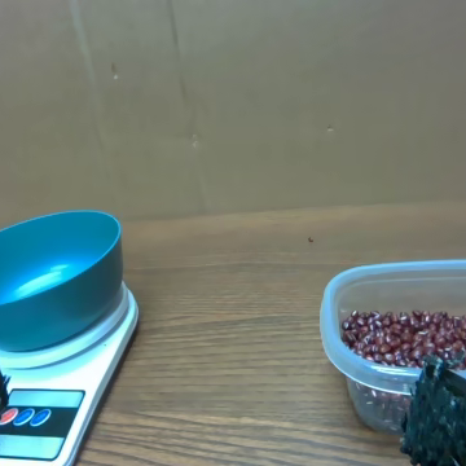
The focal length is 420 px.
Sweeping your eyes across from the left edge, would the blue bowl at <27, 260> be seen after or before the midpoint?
before
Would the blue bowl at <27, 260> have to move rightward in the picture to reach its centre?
yes
